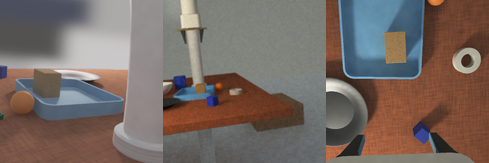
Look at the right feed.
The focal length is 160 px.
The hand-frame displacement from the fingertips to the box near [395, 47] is 0.0 centimetres left, 8.2 centimetres up and 19.0 centimetres forward.
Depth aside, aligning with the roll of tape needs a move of 18.1 centimetres right and 4.5 centimetres up.
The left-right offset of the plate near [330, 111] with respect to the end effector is 16.8 centimetres left.
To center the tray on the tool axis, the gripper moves 5.9 centimetres left and 10.5 centimetres up.
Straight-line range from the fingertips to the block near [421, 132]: 25.8 centimetres.
